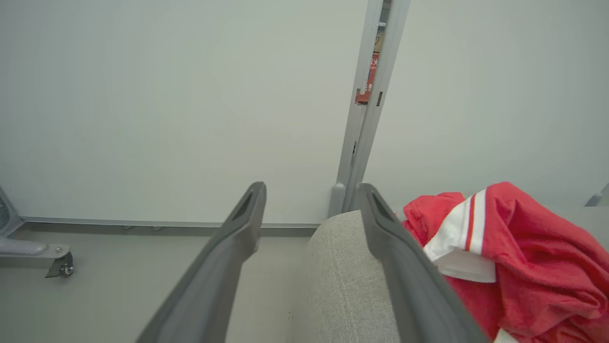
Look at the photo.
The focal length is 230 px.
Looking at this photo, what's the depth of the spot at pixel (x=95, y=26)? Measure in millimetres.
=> 454mm
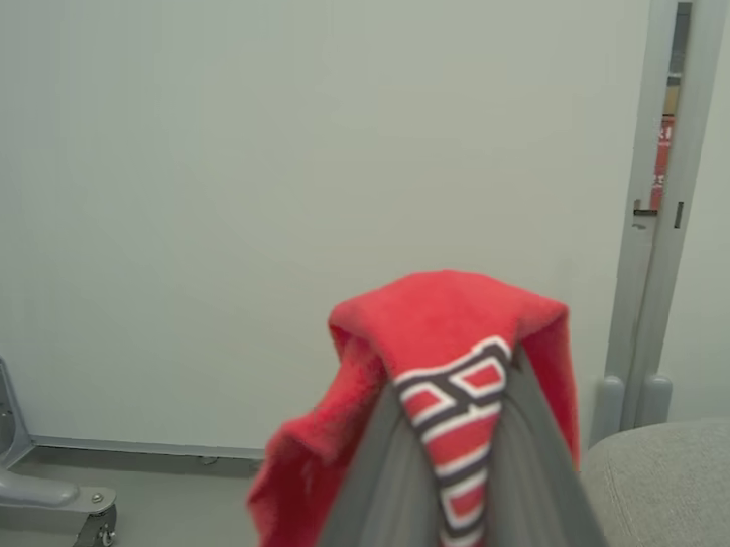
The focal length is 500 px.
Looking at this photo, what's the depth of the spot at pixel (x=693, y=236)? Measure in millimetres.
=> 622mm
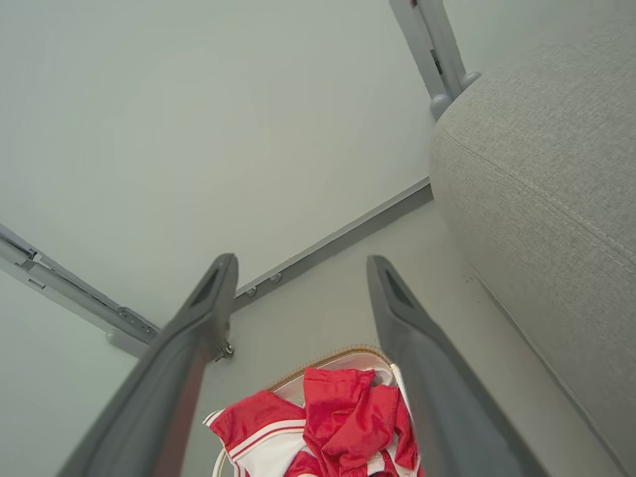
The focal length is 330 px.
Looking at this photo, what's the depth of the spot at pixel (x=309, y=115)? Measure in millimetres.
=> 713mm
